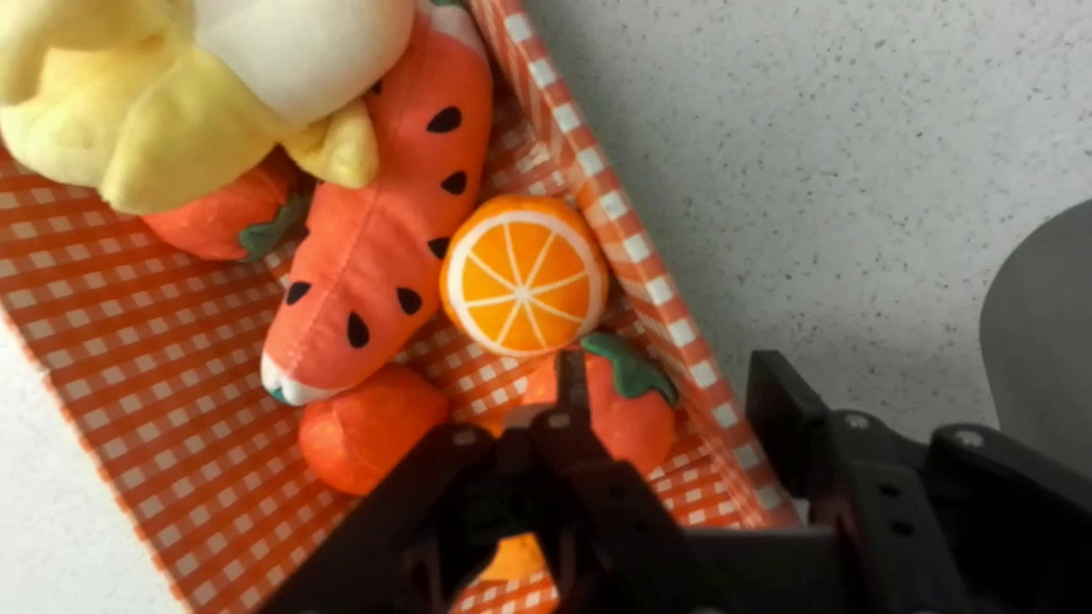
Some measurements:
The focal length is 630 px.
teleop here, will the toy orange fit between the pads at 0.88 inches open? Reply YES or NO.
NO
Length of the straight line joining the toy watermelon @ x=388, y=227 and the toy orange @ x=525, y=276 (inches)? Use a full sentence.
Measured point to point, the toy watermelon and the toy orange are 1.8 inches apart.
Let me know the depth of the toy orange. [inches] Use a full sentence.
The z-distance from the camera to the toy orange is 7.7 inches.
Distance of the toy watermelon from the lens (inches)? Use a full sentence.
The estimated depth of the toy watermelon from the camera is 7.9 inches.
